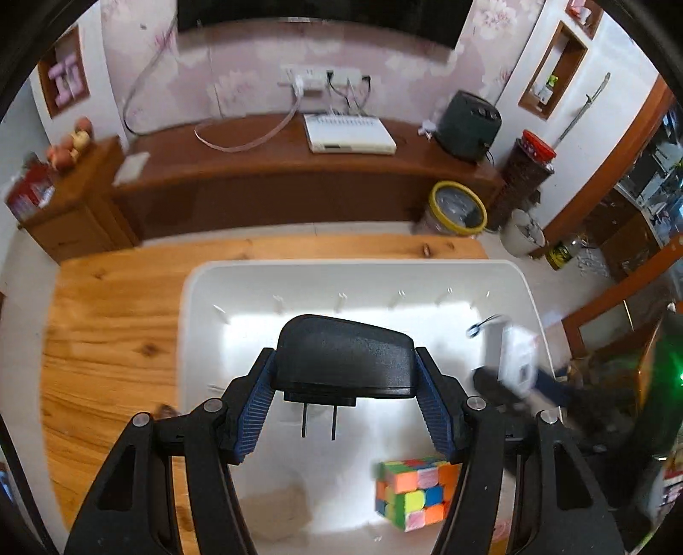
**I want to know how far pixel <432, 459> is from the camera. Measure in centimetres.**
That's 18 cm.

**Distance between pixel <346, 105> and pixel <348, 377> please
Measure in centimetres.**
Approximately 114 cm.

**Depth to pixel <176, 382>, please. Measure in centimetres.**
That's 19 cm.

